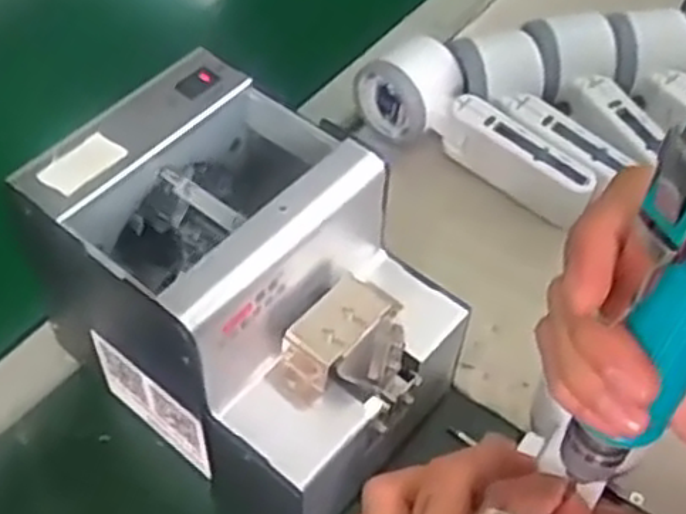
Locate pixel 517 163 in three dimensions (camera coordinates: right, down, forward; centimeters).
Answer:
(10.7, -5.7, 56.2)

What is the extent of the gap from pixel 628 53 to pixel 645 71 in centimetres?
1.7

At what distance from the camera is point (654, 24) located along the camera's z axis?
24.35 inches

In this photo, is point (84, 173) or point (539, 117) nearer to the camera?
point (84, 173)

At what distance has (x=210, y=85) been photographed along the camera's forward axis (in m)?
0.437

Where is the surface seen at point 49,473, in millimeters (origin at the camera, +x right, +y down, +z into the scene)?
(-151, 111, 467)

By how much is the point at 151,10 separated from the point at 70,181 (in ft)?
3.604

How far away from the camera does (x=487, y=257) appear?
1.839 ft

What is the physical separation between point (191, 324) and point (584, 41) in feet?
1.235

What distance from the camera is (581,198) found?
0.546 metres

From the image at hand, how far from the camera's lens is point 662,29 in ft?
2.027

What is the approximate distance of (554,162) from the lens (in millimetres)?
555

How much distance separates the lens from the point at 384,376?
0.421 m

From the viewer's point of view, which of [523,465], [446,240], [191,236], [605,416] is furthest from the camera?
[446,240]

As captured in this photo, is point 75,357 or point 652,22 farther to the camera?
point 652,22

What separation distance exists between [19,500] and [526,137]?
35.6 centimetres

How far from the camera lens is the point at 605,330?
0.936 feet

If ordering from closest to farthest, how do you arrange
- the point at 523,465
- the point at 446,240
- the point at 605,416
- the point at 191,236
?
the point at 605,416 < the point at 523,465 < the point at 191,236 < the point at 446,240

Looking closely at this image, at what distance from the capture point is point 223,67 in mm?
437

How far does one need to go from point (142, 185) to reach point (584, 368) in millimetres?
217

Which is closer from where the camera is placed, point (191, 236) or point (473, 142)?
point (191, 236)

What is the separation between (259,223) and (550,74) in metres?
0.293

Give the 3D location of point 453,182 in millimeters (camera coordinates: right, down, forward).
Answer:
(72, -49, 596)
